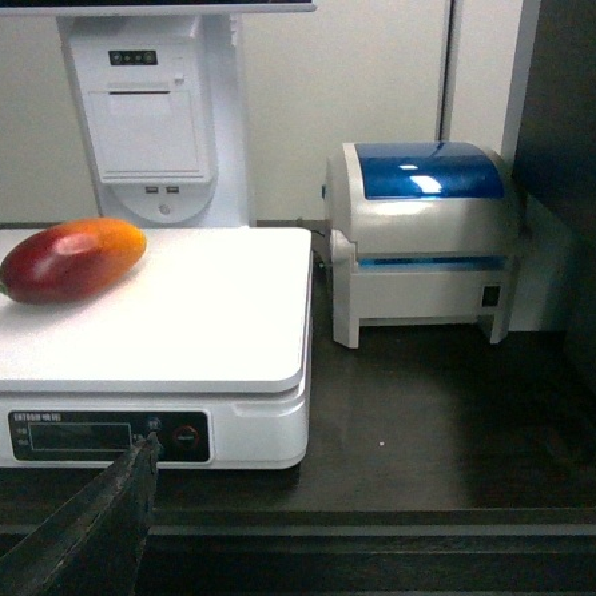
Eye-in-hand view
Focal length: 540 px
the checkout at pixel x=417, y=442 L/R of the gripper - right
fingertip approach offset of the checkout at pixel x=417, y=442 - 24.3 cm
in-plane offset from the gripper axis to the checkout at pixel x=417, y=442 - 6.5 cm right, 21.6 cm down
